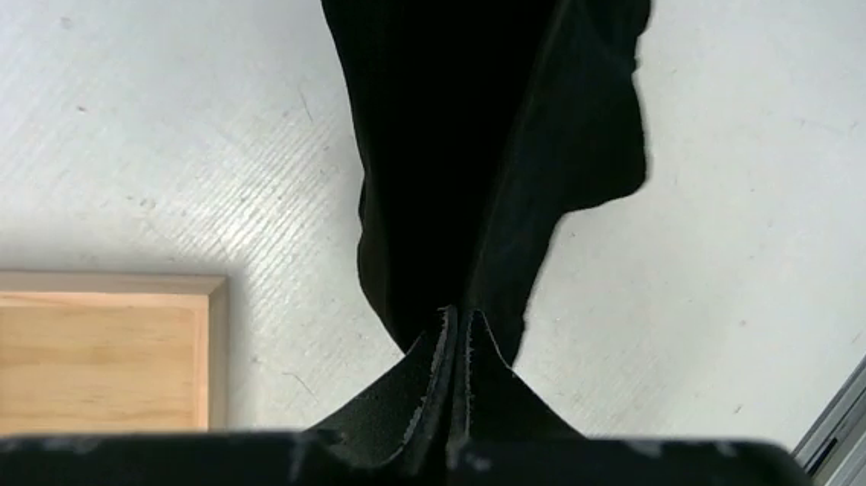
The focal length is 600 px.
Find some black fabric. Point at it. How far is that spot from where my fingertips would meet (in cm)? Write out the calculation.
Where the fingertips would meet: at (464, 319), depth ≈ 14.9 cm
Black fabric: at (485, 49), depth ≈ 30.1 cm
Forward = object depth − fingertip depth = 30.1 − 14.9 = 15.2 cm
Right of the fingertips ≈ 0.5 cm
Down from the fingertips ≈ -11.8 cm
Straight-line distance = √(forward² + right² + down²) = √(15.2² + 0.5² + (-11.8)²) = 19.2 cm
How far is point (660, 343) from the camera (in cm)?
36.6
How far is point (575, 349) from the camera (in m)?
0.354
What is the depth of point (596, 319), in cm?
35.4
